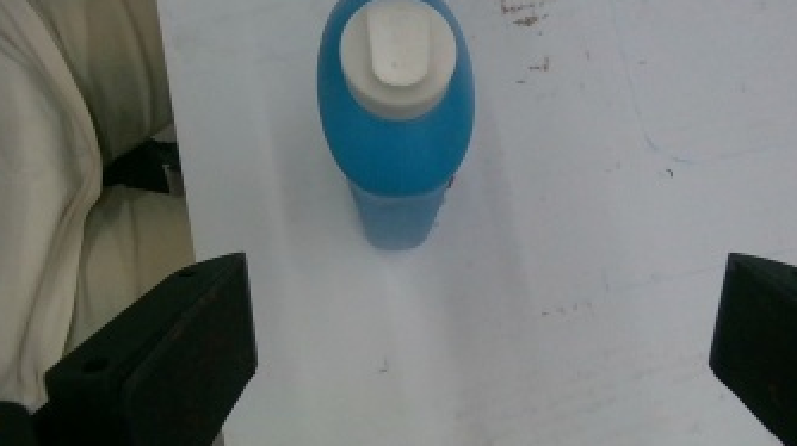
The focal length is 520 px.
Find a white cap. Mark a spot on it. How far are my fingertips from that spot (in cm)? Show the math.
Where the fingertips would meet: pixel (473, 285), depth ≈ 11.2 cm
White cap: pixel (397, 41), depth ≈ 13.6 cm
Forward = object depth − fingertip depth = 13.6 − 11.2 = 2.4 cm
Right of the fingertips ≈ -1.8 cm
Down from the fingertips ≈ -6.2 cm
Straight-line distance = √(forward² + right² + down²) = √(2.4² + (-1.8)² + (-6.2)²) = 6.9 cm
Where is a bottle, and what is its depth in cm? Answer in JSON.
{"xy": [397, 103], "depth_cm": 14.4}
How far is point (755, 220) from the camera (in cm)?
33.5
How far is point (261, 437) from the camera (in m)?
0.301
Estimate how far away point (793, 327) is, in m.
0.078
